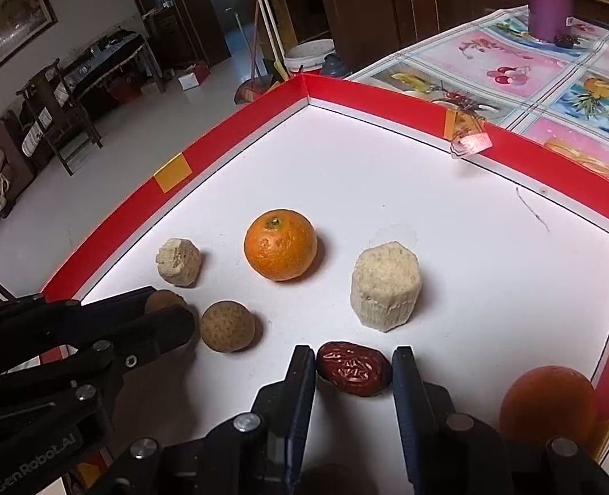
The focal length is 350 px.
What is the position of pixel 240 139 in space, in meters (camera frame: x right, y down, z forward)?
(-0.047, -0.077, 0.242)

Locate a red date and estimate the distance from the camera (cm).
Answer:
[354, 368], 11.5 cm

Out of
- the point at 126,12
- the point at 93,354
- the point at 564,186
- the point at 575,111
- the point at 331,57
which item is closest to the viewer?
the point at 93,354

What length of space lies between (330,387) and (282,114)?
0.670 feet

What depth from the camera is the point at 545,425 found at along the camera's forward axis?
0.07 meters

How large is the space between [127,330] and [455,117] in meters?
0.19

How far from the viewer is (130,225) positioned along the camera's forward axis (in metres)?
0.21

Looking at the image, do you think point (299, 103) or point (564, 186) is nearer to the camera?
point (564, 186)

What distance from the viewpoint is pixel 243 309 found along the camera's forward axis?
0.14 metres

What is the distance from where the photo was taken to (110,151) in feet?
8.20

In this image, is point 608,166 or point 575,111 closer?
point 608,166

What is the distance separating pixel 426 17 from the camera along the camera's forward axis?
1.12m

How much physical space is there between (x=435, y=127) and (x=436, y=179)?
0.04 metres

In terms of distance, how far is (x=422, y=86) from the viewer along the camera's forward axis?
26.5 cm

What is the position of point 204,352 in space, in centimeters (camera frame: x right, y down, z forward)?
(-4.7, 4.7, 15.1)

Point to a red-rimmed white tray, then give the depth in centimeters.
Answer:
(374, 177), 19.5 centimeters

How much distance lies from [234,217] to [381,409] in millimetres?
135

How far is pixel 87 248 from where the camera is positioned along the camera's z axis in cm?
19.7

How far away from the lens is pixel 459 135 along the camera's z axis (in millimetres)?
165
